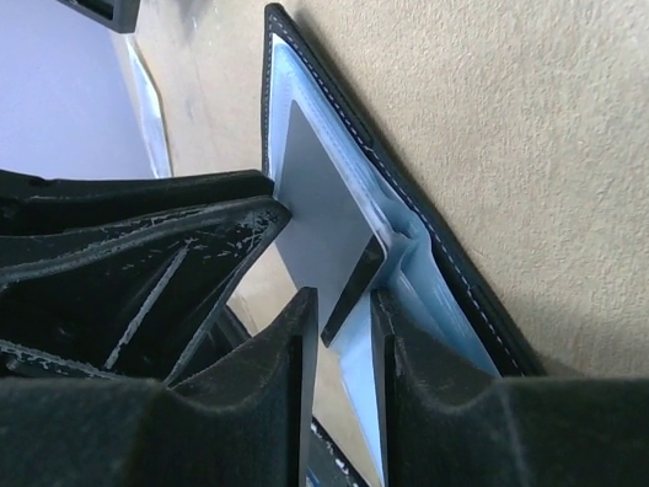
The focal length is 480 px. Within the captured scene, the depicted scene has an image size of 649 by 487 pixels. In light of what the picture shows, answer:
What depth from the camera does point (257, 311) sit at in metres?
0.342

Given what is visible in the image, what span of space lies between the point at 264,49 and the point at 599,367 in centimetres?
12.9

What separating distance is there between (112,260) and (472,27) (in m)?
0.124

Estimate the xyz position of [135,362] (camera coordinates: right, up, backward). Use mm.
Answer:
(-66, -42, -172)

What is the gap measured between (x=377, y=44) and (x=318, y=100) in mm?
25

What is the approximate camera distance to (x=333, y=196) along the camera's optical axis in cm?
14.3

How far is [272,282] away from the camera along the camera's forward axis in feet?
0.913

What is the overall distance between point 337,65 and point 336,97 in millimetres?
12

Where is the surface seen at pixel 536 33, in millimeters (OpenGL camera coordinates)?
(34, 34, -75)

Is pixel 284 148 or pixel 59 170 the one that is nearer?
pixel 284 148

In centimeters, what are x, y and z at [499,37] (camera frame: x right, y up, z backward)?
(3.0, 3.6, -8.2)

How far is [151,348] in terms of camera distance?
0.571 ft

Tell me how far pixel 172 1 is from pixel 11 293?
198 millimetres

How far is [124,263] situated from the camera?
15.7cm

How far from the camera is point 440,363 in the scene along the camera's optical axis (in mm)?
86

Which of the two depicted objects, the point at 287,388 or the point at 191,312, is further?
the point at 191,312

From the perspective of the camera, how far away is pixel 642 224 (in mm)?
69

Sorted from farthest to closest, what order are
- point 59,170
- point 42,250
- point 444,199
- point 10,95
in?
point 59,170 → point 10,95 → point 42,250 → point 444,199

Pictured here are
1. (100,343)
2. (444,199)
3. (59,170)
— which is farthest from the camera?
(59,170)

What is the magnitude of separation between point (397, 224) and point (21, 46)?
63.5 cm

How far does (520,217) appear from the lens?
0.091m

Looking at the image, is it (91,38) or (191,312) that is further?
(91,38)

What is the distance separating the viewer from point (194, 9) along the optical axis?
0.240 m
